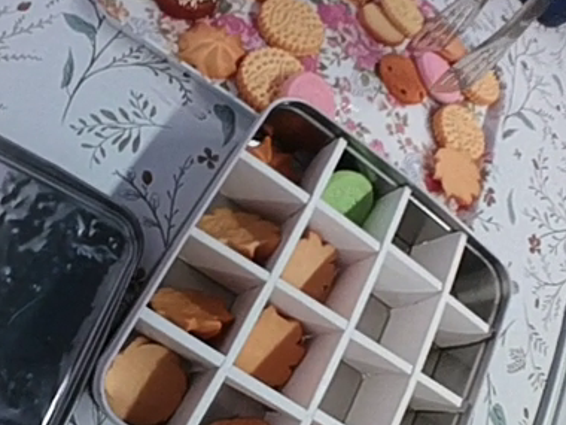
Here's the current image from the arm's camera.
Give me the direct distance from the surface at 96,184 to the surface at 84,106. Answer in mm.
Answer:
Around 48 millimeters
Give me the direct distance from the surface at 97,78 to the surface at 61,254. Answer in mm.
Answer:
Around 108 millimeters
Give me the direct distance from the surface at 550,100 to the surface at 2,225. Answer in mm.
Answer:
Around 506 millimeters
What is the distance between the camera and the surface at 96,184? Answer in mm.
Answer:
Around 257 millimeters
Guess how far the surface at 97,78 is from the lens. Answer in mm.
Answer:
Around 277 millimeters
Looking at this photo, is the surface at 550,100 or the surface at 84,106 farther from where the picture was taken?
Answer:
The surface at 550,100
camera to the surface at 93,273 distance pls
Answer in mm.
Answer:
Around 240 millimeters
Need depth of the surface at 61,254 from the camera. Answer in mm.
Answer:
Around 236 millimeters
